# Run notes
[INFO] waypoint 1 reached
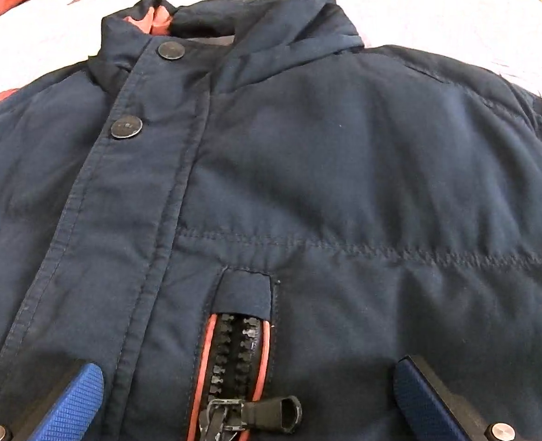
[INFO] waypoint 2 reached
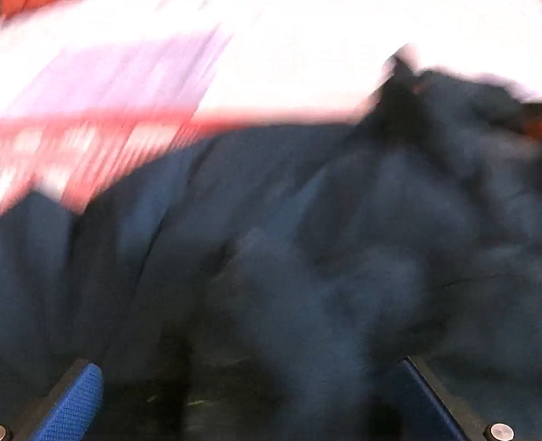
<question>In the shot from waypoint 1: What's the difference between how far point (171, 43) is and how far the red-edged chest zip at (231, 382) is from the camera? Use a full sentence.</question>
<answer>Relative to the camera, point (171, 43) is deeper than the red-edged chest zip at (231, 382) by 8.9 centimetres.</answer>
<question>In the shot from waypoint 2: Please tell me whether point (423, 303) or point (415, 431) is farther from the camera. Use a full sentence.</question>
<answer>As for point (423, 303) and point (415, 431), the farther away is point (423, 303).</answer>
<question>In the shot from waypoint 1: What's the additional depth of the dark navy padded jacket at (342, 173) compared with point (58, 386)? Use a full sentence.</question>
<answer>How much farther the dark navy padded jacket at (342, 173) is than point (58, 386) from the camera: 6.0 centimetres.</answer>
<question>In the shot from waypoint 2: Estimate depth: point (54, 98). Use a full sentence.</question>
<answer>Point (54, 98) lies at roughly 25.3 centimetres from the camera.</answer>
